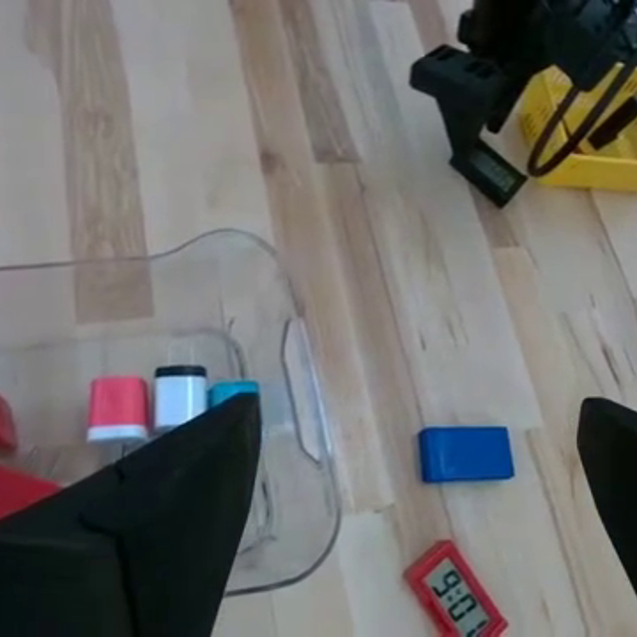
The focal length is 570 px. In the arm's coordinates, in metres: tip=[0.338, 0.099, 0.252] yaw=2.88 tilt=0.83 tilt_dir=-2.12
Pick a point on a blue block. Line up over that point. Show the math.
Blue block: pixel (466, 453)
Where the gripper would land: (254, 529)
Offset right in the image ≈ 0.135 m
Offset up in the image ≈ 0.051 m
Image right, in the arm's axes = (cos(yaw), sin(yaw)) = (cos(2.88), sin(2.88)) = (-0.966, 0.259)
Image up, in the arm's axes = (-sin(yaw), cos(yaw)) = (-0.259, -0.966)
Move = offset right × image right + offset up × image up = 0.135 × (-0.966, 0.259) + 0.051 × (-0.259, -0.966) = (-0.144, -0.014) m
Target = tip + move = (0.338, 0.099) + (-0.144, -0.014) = (0.194, 0.085) m
Length of the move = √((-0.144)² + (-0.014)²) = 0.145 m
Lined up before the move (within 0.02 m)? 0.145 ≥ 0.02, so no
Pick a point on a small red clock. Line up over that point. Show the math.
Small red clock: pixel (452, 593)
Where the gripper would land: (254, 529)
Offset right in the image ≈ 0.123 m
Offset up in the image ≈ -0.035 m
Image right, in the arm's axes = (cos(yaw), sin(yaw)) = (cos(2.88), sin(2.88)) = (-0.966, 0.259)
Image up, in the arm's axes = (-sin(yaw), cos(yaw)) = (-0.259, -0.966)
Move = offset right × image right + offset up × image up = 0.123 × (-0.966, 0.259) + (-0.035) × (-0.259, -0.966) = (-0.110, 0.066) m
Target = tip + move = (0.338, 0.099) + (-0.110, 0.066) = (0.228, 0.165) m
Length of the move = √((-0.110)² + 0.066²) = 0.128 m
Lined up before the move (within 0.02 m)? 0.128 ≥ 0.02, so no
